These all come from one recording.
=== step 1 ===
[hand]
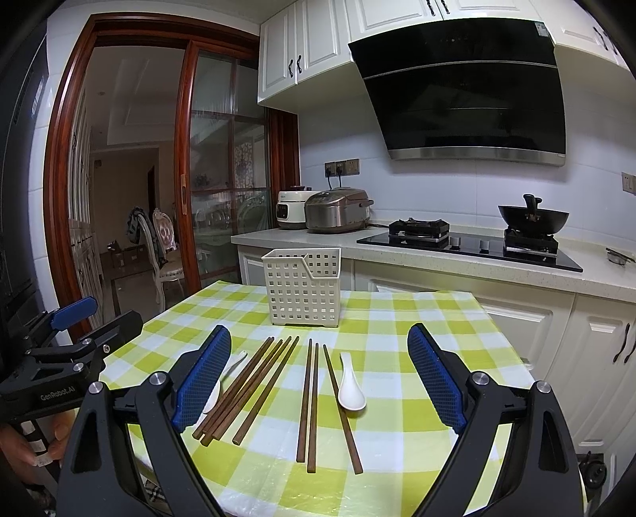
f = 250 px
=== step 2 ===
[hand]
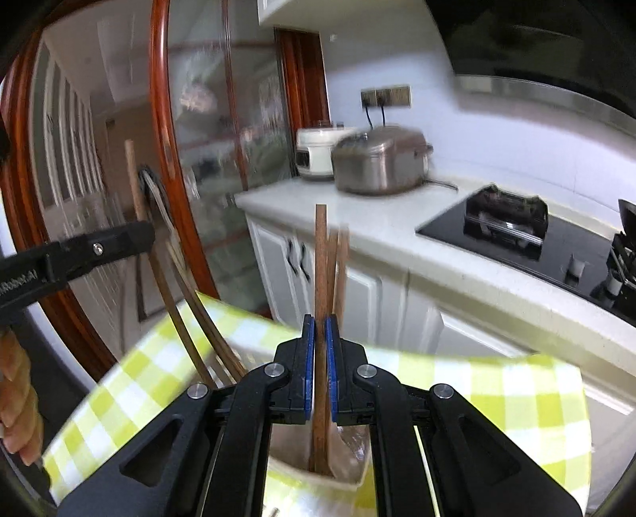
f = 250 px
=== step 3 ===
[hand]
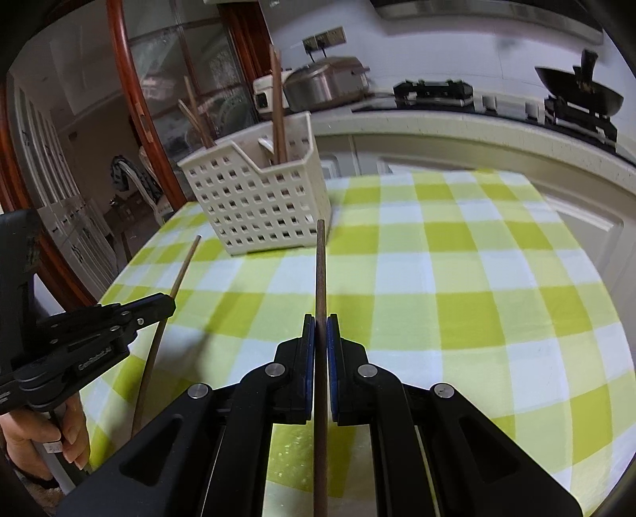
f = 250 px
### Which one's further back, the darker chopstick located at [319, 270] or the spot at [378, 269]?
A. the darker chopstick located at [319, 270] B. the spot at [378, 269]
B.

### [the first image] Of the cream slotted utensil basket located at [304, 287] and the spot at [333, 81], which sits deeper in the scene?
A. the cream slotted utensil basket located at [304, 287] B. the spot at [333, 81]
B.

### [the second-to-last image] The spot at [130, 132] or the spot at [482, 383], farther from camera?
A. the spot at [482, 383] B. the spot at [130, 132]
B.

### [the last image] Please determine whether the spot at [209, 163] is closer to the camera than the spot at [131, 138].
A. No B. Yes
B.

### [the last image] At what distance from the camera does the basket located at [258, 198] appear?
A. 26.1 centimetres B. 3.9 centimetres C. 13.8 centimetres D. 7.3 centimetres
A.

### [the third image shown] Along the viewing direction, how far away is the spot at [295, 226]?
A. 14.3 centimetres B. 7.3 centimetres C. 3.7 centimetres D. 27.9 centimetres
D.

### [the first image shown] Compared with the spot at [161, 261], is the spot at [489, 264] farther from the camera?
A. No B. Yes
A.

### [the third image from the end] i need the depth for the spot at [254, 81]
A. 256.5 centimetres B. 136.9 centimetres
B.

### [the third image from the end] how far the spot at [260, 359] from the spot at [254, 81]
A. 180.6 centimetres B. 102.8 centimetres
A.

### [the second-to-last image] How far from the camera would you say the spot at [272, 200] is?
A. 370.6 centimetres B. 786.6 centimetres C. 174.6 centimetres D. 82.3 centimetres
D.

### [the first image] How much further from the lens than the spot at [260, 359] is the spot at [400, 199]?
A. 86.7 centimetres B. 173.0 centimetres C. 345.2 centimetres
A.

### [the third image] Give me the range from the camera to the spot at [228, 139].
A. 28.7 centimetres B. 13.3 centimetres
A.

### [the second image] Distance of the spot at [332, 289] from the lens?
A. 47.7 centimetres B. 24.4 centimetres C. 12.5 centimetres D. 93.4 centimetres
C.

